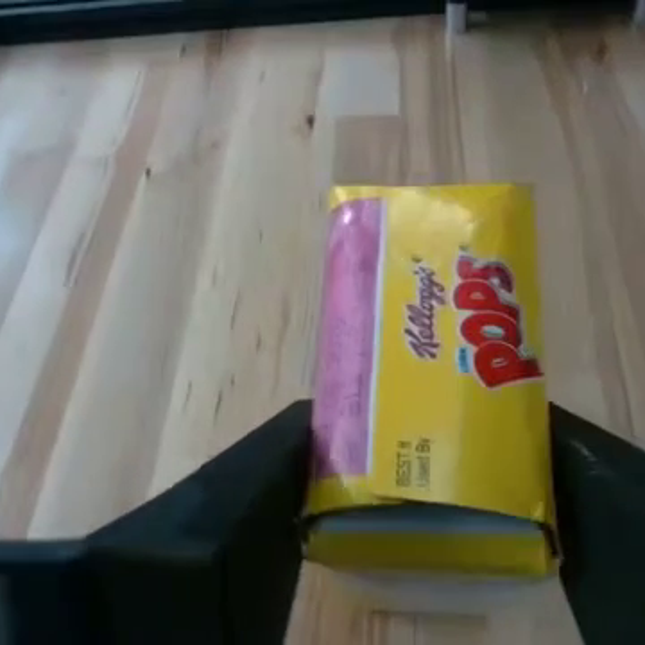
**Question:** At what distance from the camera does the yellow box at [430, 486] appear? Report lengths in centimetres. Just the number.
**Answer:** 7.9

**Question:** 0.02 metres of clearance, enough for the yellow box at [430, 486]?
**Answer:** No

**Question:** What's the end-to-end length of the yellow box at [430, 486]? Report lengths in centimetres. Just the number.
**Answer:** 6.7

